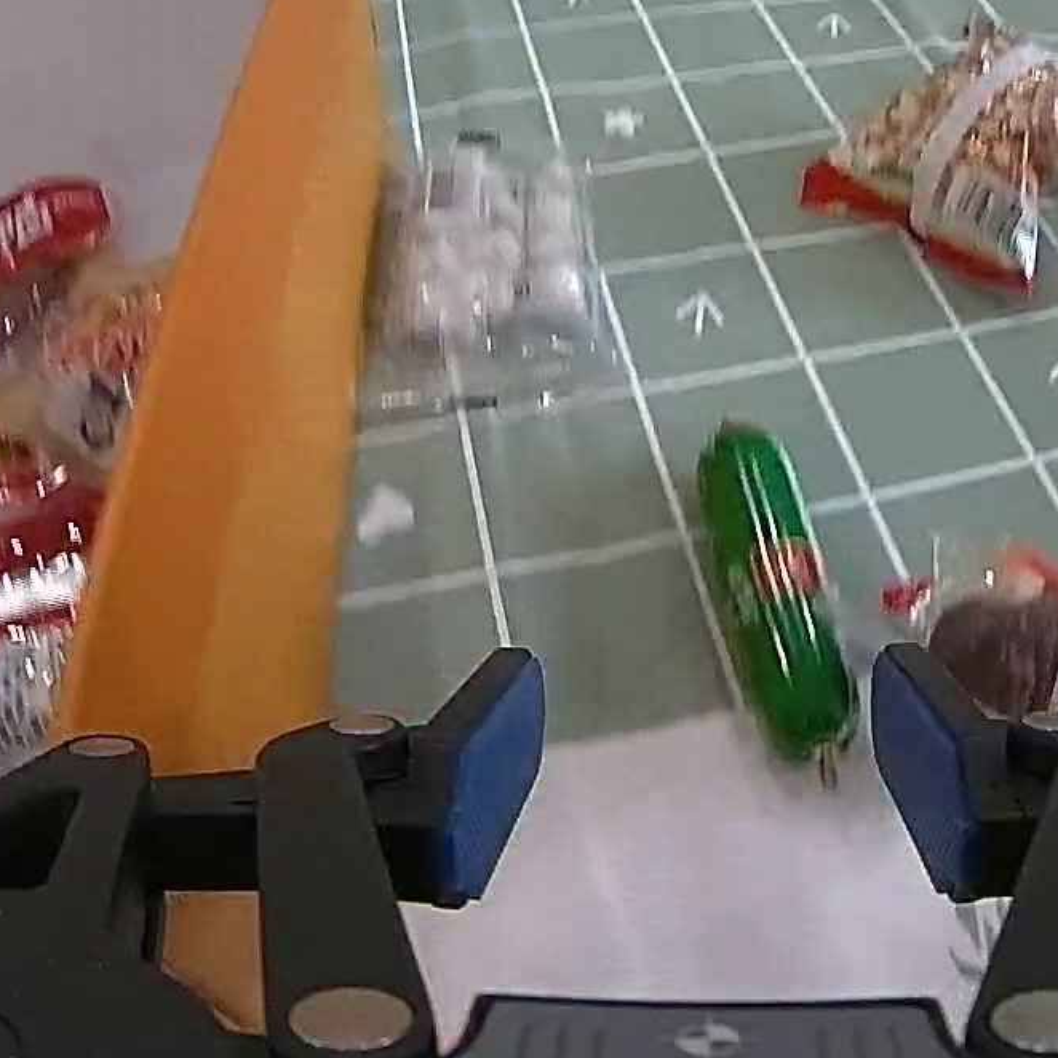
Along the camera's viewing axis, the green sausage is 25 centimeters out.
